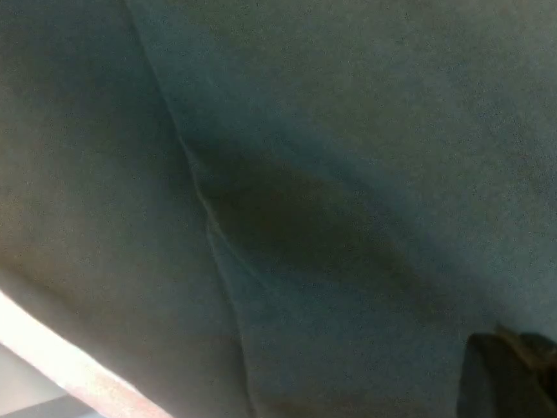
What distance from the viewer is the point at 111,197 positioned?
0.190 meters

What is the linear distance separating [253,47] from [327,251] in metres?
0.065

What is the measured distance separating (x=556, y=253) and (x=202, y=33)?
120 millimetres

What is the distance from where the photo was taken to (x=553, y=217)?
6.33 inches

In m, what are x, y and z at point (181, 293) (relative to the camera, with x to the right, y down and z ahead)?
(-0.032, 0.028, 0.195)

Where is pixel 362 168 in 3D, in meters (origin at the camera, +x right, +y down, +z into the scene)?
(0.025, -0.012, 0.171)

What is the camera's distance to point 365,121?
0.169 metres

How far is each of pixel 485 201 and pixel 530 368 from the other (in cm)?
7.8

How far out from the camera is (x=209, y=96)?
180 mm

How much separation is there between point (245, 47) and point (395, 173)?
5.7 cm

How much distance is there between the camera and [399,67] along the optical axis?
0.536 ft

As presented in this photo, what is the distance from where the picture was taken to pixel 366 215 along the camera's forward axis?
0.174 meters

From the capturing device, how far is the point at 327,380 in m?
0.188

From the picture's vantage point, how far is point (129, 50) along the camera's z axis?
181 mm

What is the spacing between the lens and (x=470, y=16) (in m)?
0.156

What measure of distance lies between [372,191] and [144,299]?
0.084 meters

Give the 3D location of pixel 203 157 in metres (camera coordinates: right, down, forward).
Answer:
(-0.023, -0.016, 0.184)

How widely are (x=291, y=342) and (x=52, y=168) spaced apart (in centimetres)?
9.5
